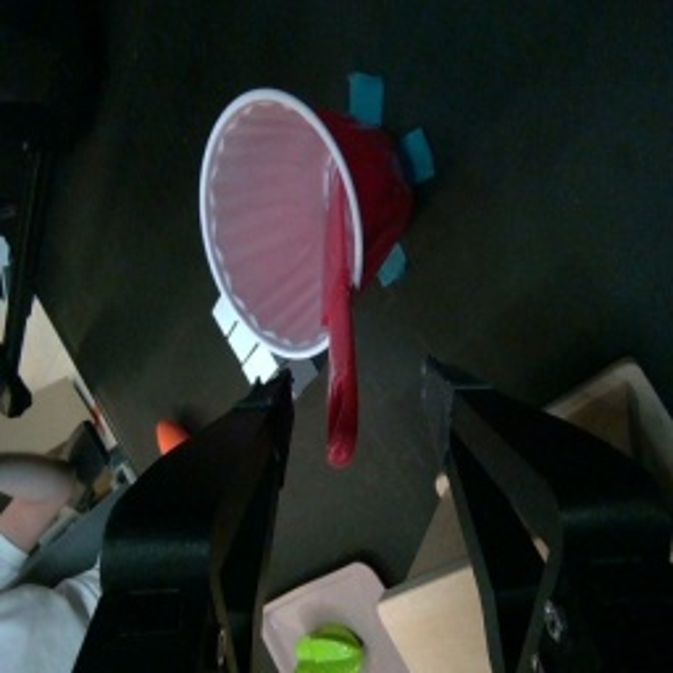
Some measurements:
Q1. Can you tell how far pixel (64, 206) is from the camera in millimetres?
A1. 515 mm

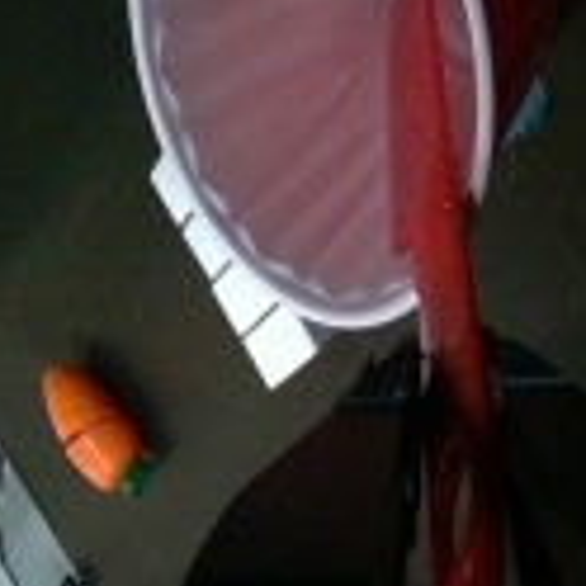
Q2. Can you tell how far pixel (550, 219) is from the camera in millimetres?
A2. 268 mm

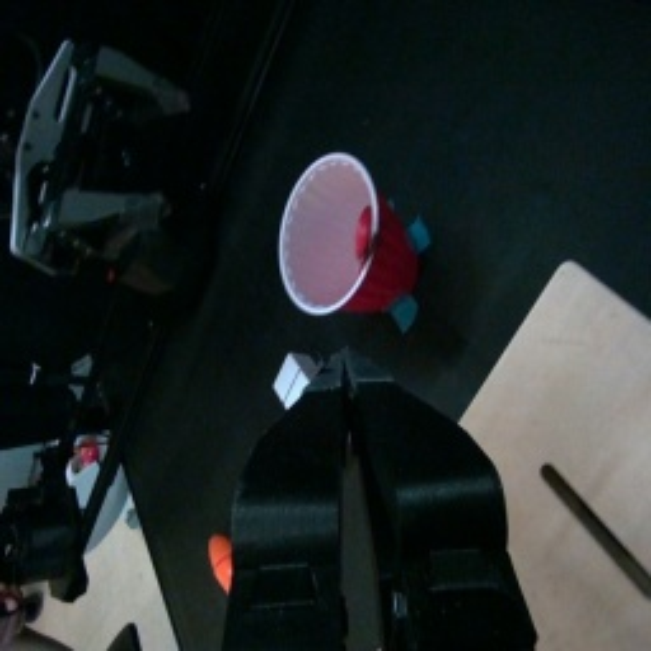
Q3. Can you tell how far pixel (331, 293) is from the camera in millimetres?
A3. 369 mm

